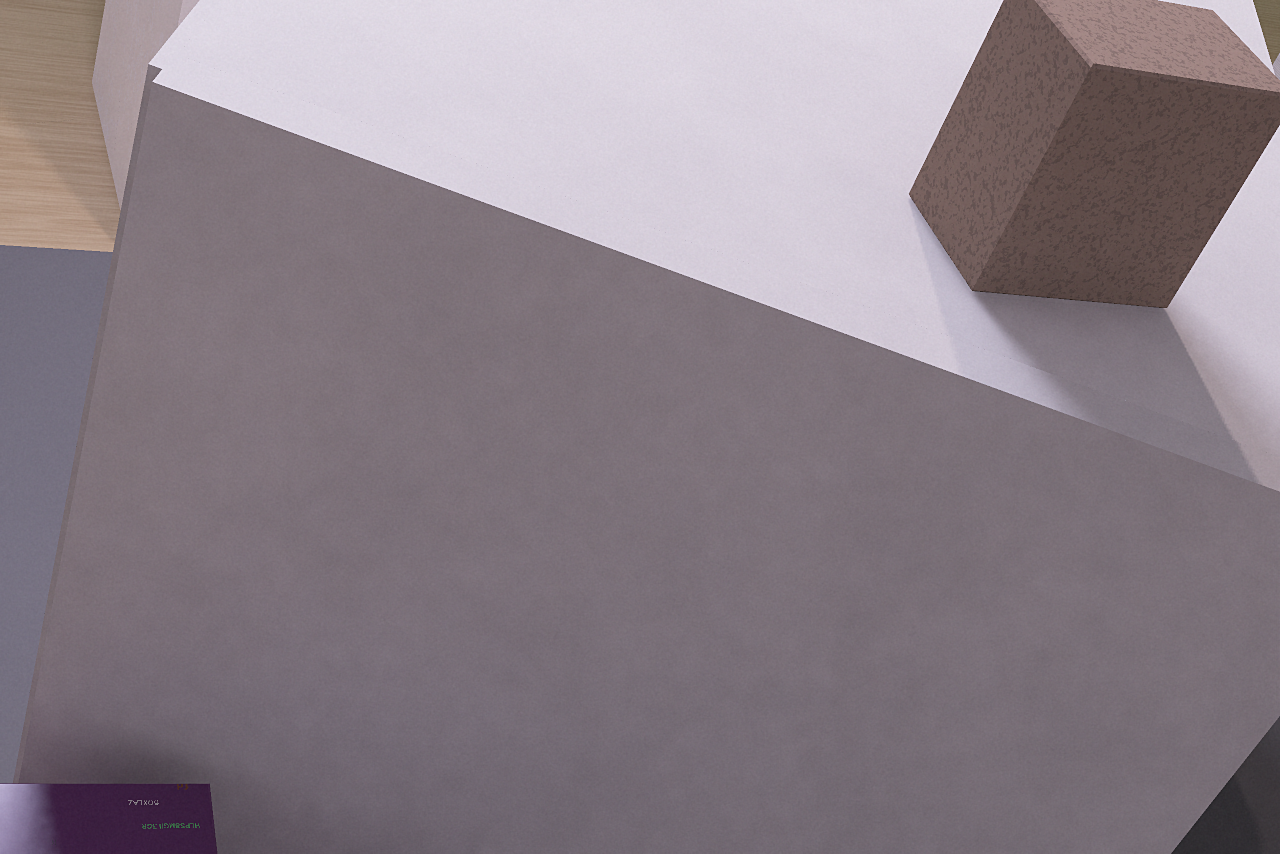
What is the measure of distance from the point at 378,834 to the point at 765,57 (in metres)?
0.250

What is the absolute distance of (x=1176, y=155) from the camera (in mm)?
455

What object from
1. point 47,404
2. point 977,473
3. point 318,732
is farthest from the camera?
point 47,404

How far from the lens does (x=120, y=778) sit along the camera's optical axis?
558 mm

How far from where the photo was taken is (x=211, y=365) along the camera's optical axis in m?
0.463

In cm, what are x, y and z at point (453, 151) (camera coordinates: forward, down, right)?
(43.9, -6.4, -4.3)

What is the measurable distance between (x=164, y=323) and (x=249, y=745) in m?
0.143

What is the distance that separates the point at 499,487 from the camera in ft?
1.552

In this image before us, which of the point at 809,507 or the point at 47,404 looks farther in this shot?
the point at 47,404

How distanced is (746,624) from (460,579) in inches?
2.95

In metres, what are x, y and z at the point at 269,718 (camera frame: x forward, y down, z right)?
(0.534, 0.082, -0.104)

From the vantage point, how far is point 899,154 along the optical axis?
1.675 feet

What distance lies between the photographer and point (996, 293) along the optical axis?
1.542ft

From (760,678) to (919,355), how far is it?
0.109m

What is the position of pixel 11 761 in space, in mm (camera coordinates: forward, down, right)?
(648, 114, -215)

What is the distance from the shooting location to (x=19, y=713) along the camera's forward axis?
2.180 feet

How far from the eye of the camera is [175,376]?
46.7 centimetres

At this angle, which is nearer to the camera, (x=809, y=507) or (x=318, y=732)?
(x=809, y=507)

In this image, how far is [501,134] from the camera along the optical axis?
1.481 ft

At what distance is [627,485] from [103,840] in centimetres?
17.8

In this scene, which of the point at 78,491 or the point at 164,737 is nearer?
the point at 78,491

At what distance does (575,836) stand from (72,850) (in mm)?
138

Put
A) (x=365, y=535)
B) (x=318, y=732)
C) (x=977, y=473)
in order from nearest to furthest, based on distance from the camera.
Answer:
(x=977, y=473) < (x=365, y=535) < (x=318, y=732)
